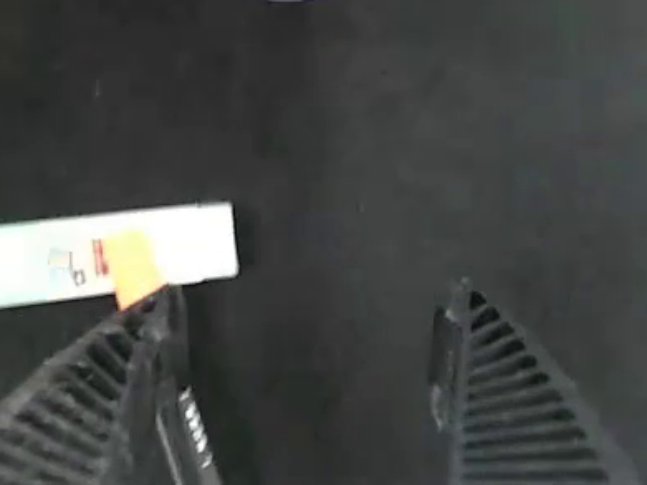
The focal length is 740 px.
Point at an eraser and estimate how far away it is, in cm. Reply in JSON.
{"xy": [93, 257], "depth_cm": 16.6}
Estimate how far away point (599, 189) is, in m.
0.210
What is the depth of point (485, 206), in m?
0.199
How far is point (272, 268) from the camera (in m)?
0.182
